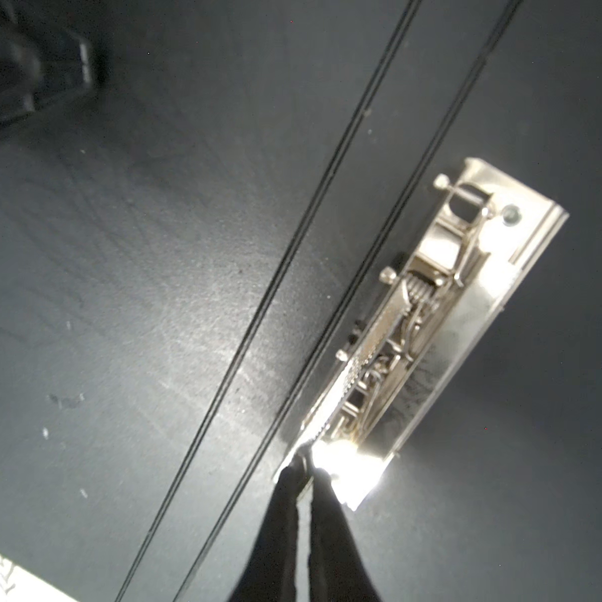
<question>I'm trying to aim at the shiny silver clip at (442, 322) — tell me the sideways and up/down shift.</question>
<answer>3.8 cm right, then 4.0 cm up</answer>
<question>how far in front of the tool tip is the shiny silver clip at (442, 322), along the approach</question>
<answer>Roughly 1.6 cm</answer>
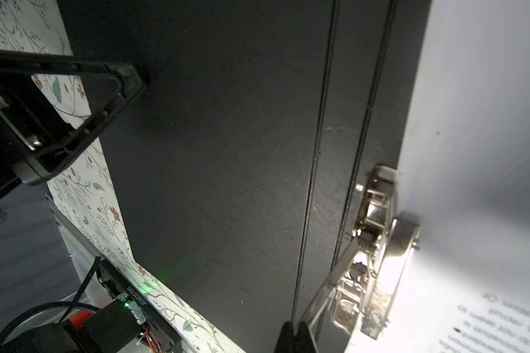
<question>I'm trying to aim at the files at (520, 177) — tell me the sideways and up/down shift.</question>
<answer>7.2 cm right, then 5.9 cm up</answer>
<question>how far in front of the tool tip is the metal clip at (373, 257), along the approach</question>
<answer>Roughly 2.5 cm</answer>
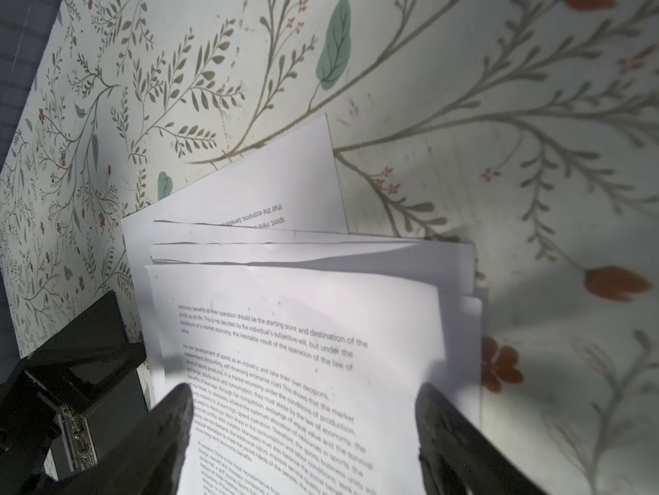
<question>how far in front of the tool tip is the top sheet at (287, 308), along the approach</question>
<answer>Roughly 5.2 cm</answer>
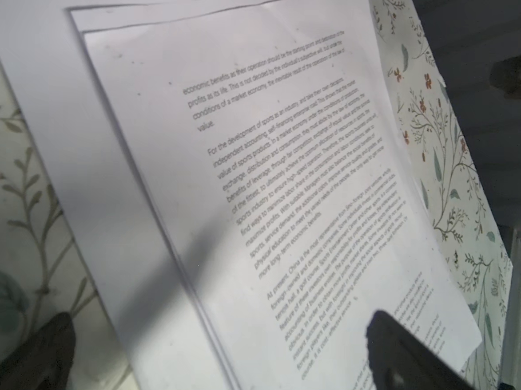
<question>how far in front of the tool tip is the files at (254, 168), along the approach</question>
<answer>Roughly 7.2 cm</answer>
